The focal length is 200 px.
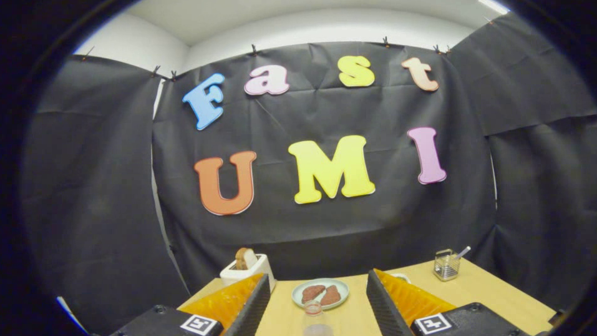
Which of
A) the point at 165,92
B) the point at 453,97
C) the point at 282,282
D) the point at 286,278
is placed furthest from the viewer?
the point at 165,92

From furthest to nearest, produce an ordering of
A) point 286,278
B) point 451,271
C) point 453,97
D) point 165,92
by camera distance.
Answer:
point 165,92 > point 453,97 > point 286,278 > point 451,271

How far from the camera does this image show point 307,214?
0.842 metres

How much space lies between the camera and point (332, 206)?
33.11 inches

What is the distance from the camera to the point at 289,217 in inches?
33.34

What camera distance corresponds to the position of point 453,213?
0.773 m

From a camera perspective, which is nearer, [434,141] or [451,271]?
[451,271]

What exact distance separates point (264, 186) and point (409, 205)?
656 millimetres

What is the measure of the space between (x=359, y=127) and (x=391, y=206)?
442 mm

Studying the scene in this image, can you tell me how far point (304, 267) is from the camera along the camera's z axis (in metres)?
0.785

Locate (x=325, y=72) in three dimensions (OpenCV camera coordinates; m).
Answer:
(0.133, -0.608, 1.000)

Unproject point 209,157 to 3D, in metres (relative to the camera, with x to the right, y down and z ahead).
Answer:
(-0.445, -0.071, 0.956)

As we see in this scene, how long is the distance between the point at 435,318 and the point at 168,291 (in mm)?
1161

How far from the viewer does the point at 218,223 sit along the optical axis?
0.877 m

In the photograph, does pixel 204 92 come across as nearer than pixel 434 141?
No

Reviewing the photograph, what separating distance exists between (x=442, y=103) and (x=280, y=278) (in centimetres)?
133.7

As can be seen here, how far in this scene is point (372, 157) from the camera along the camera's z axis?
0.881 metres

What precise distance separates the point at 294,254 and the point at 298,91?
2.932ft

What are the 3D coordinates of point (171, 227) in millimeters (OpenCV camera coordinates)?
(-687, 329, 897)

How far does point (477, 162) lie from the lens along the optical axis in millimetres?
806

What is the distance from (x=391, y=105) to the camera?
36.69 inches

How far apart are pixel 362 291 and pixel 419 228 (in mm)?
453

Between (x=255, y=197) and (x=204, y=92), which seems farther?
(x=204, y=92)
